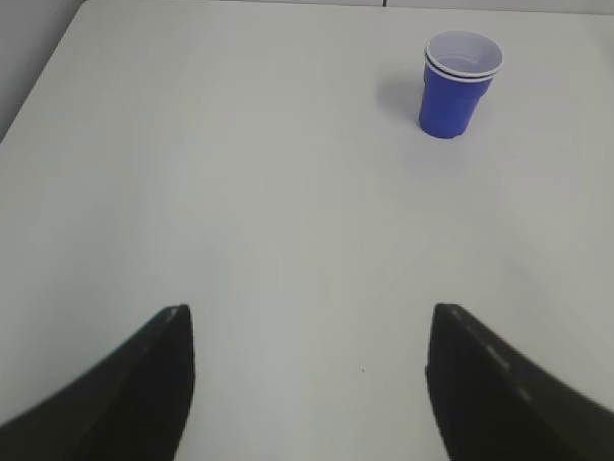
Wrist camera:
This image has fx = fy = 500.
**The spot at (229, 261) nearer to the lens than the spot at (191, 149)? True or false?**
true

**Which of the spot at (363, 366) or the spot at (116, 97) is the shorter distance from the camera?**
spot at (363, 366)

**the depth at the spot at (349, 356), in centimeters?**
37.4

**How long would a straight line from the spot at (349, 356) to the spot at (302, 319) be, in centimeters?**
4.5

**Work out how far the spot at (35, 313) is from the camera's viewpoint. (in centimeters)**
38.7

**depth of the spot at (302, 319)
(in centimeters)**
39.1

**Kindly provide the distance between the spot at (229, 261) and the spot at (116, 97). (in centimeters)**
25.5

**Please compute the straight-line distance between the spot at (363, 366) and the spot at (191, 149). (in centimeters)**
27.2

